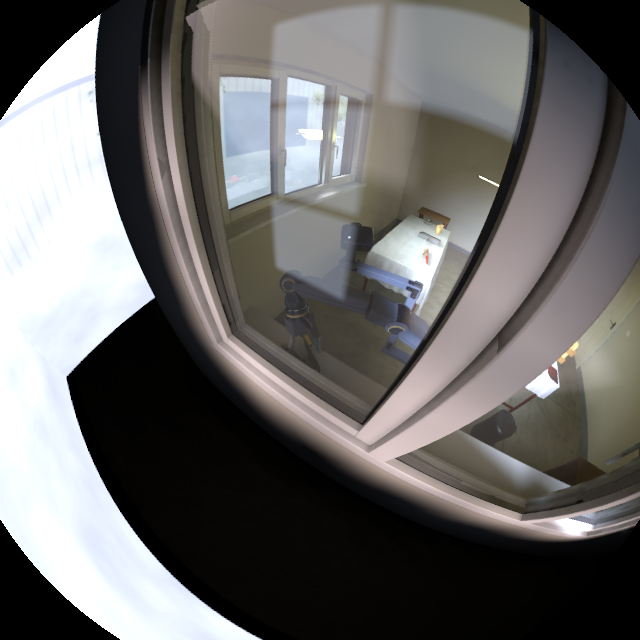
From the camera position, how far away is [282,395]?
569 mm

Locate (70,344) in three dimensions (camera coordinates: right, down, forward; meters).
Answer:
(-3.034, 0.298, 1.538)

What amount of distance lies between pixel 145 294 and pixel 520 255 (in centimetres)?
336.2

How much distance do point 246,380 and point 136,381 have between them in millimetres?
1861

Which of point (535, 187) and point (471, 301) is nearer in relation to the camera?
point (535, 187)

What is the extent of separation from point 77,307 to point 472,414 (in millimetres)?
3250

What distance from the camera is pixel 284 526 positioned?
1084 millimetres

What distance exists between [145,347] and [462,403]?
2.667 m

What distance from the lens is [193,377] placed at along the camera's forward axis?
178.9 centimetres

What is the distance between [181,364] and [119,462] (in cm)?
116.0

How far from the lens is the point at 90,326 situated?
176.6cm

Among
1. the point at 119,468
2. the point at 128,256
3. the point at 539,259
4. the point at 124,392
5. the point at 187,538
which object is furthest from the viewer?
the point at 128,256

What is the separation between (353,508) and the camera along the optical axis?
3.935 feet

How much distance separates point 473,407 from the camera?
18.9 centimetres

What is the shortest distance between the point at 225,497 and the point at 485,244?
1863 mm

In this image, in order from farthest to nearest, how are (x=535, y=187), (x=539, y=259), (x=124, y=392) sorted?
(x=124, y=392)
(x=539, y=259)
(x=535, y=187)

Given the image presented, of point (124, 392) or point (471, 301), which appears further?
point (124, 392)

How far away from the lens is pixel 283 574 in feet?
2.671

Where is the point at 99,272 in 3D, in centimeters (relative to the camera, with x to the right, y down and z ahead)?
(-250.2, -53.9, 166.9)

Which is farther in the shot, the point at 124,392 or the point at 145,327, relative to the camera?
the point at 145,327

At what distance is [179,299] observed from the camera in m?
0.661

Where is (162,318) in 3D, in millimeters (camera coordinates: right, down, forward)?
(-1830, -17, 2202)

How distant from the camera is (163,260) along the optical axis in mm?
535
